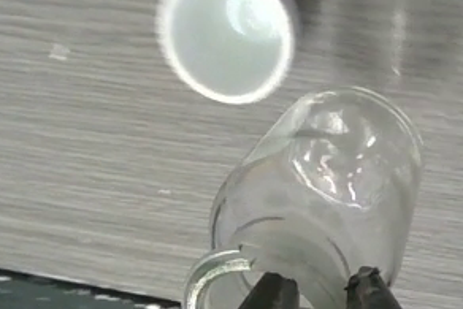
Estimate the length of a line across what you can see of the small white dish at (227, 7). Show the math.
Actual size ≈ 4.6 cm
Opposite edges: (157, 33), (295, 33)
Apparent size = 295 - 157 = 138 px
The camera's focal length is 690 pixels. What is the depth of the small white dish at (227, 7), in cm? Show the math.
Depth = focal length * actual size / apparent size = 690 * 4.6 / 138 = 23.0 cm
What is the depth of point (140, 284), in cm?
32.6
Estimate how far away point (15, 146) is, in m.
0.306
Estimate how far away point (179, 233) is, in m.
0.309
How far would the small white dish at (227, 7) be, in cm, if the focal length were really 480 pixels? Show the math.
Depth = focal length * actual size / apparent size = 480 * 4.6 / 138 = 16.0 cm
